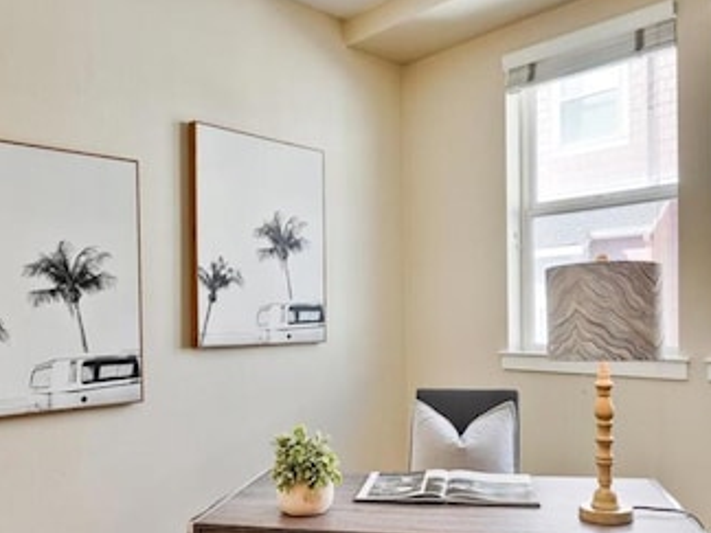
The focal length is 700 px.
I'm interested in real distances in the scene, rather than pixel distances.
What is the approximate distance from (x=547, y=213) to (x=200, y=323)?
5.97 ft

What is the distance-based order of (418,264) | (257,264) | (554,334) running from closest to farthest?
1. (554,334)
2. (257,264)
3. (418,264)

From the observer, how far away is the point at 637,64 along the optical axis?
3.20 m

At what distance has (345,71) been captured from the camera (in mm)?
3902

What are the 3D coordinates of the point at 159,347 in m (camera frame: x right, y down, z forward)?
(-0.84, 0.35, 2.99)

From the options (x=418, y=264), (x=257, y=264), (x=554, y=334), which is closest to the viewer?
(x=554, y=334)

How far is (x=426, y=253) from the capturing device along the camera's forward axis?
4046 millimetres

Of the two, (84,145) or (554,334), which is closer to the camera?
(554,334)

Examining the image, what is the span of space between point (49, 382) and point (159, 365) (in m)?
0.48

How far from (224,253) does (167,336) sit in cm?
46

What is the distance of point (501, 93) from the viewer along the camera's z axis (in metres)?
3.71

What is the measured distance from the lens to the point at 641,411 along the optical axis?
9.86ft

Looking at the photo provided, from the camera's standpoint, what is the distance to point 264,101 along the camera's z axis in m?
3.48

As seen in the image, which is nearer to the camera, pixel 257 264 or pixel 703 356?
pixel 703 356

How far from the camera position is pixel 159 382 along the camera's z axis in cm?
299

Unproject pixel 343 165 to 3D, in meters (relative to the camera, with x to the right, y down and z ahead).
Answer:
(-0.06, -0.54, 3.85)

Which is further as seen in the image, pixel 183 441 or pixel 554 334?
pixel 183 441

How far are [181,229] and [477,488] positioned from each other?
1.80m

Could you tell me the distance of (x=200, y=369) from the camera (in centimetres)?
314

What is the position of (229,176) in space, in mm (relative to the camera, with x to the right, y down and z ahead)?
(-575, -404, 3265)

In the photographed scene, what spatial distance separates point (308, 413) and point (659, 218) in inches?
76.3

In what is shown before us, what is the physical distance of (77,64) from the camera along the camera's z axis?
2.85 metres

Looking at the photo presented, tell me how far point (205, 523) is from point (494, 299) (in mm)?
2293
